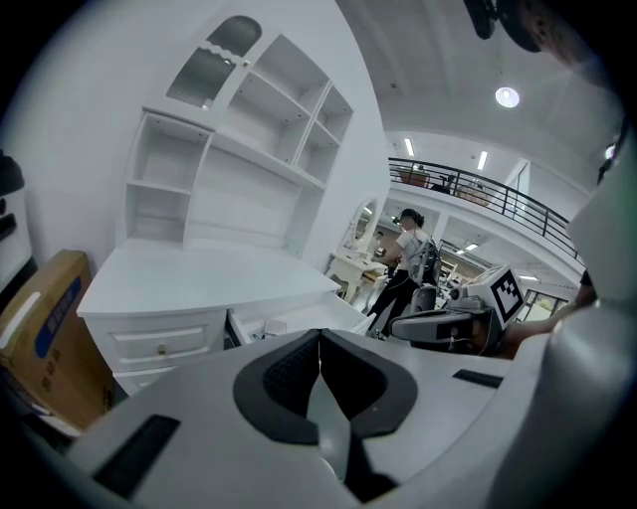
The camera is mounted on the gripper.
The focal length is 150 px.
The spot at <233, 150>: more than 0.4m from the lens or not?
yes
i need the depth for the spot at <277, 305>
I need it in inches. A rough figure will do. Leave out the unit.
24
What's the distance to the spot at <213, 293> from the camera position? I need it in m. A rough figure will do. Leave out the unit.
0.39
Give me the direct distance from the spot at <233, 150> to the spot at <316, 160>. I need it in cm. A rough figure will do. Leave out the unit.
58
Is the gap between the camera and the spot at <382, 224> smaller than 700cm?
yes
